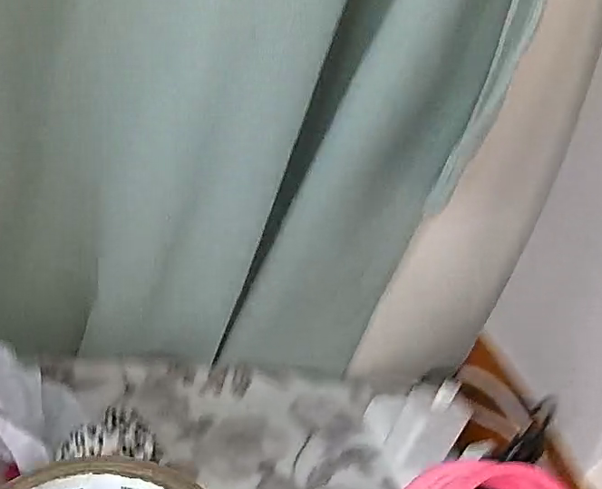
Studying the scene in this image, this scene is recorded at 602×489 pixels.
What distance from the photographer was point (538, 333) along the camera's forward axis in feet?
1.314

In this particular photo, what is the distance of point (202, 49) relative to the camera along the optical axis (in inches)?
11.59

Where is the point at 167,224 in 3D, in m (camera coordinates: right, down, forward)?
(-0.083, -0.014, 0.347)

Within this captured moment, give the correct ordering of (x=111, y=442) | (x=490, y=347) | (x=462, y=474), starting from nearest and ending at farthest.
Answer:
(x=462, y=474), (x=111, y=442), (x=490, y=347)

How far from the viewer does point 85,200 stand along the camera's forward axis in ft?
1.122

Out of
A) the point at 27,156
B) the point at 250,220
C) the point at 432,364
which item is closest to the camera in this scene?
the point at 27,156

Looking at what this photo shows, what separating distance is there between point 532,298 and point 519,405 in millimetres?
84

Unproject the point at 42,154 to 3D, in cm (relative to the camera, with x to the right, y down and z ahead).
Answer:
(-15.6, -6.4, 32.0)

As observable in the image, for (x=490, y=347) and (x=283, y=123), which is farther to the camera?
(x=490, y=347)

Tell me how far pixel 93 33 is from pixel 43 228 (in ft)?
0.444

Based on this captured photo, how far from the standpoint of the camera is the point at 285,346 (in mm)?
454

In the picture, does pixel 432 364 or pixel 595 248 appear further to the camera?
pixel 432 364

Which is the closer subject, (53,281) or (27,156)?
(27,156)

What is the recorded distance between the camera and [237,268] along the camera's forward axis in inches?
15.04

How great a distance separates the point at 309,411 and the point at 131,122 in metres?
0.267

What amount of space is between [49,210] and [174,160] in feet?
0.304

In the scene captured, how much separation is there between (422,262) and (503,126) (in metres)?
0.139

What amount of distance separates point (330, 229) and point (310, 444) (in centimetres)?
16.3

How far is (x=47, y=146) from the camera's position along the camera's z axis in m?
0.319

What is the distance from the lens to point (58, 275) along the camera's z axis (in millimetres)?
363

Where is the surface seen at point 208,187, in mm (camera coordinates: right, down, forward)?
(-55, -36, 341)

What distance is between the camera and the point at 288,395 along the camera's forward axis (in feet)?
1.482

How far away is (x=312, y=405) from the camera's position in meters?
0.450
